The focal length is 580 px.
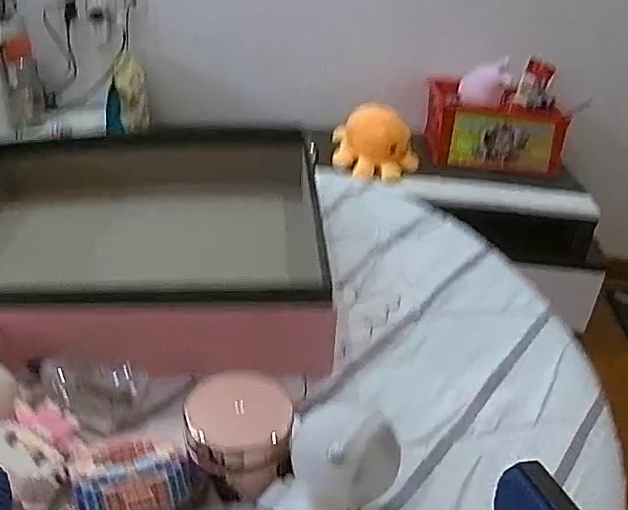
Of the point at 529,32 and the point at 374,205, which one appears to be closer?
the point at 374,205

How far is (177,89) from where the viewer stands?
1495 mm

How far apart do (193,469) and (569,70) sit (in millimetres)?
1533

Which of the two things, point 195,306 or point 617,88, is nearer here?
point 195,306

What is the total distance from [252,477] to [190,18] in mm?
1398

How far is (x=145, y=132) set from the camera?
1.559 feet

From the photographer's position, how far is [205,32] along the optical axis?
1.414 metres

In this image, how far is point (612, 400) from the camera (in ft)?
4.143

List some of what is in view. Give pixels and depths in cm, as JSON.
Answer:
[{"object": "pink box", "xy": [110, 332], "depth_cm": 29.0}, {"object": "low cabinet", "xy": [503, 214], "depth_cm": 122.4}, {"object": "pink jar", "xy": [239, 421], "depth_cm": 22.4}]

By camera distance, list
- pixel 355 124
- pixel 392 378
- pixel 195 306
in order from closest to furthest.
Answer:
pixel 195 306 < pixel 392 378 < pixel 355 124

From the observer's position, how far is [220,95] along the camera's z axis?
1.502 metres

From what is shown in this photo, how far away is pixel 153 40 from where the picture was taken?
142.3 cm

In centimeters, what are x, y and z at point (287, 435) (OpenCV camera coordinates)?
(-1.0, 7.1, 22.2)

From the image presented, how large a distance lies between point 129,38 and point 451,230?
126.3cm

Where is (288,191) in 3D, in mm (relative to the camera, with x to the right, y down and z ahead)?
(-21, -55, 496)

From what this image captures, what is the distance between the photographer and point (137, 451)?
9.14 inches

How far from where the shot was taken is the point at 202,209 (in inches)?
18.39

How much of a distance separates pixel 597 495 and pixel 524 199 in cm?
106.4
